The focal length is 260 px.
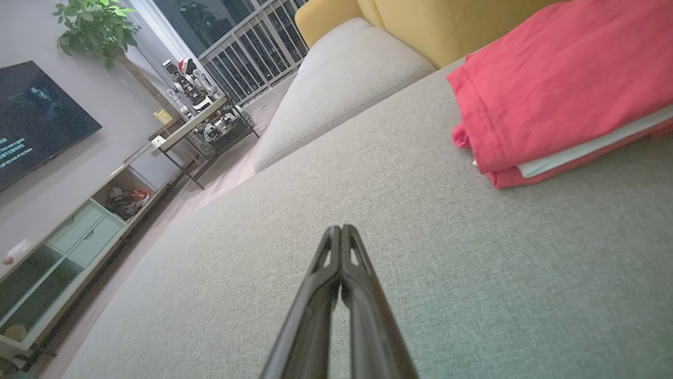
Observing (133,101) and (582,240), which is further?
(133,101)

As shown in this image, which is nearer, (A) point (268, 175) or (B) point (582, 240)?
(B) point (582, 240)

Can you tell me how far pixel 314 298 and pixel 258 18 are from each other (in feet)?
12.92

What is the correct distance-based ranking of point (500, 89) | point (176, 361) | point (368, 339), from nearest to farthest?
1. point (368, 339)
2. point (500, 89)
3. point (176, 361)

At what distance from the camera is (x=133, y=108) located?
9.332 ft

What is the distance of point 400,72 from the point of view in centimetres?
62.0

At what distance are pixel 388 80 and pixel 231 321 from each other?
0.59 meters

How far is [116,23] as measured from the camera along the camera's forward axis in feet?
9.19

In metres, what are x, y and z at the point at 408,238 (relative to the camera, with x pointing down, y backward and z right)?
(0.039, -0.203, 0.057)

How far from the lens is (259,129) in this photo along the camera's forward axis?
8.816 ft

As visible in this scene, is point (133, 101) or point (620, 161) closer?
point (620, 161)

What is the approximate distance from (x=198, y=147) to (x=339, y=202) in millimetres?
2863

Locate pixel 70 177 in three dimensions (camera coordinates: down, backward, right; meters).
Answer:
(-0.094, -2.095, -2.216)

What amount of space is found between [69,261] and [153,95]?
6.665 feet

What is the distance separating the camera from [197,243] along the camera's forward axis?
0.41m

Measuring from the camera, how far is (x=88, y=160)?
88.94 inches

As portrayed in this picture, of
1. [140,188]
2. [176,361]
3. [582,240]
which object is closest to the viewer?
[582,240]

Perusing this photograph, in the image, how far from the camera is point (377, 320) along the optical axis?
64 mm

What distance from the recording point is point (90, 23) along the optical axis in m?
2.63

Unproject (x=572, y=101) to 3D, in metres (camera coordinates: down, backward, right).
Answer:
(-0.055, -0.161, 0.151)

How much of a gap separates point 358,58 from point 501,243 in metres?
0.86

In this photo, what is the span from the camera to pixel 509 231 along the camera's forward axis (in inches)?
6.61

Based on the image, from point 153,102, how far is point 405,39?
3.33 meters
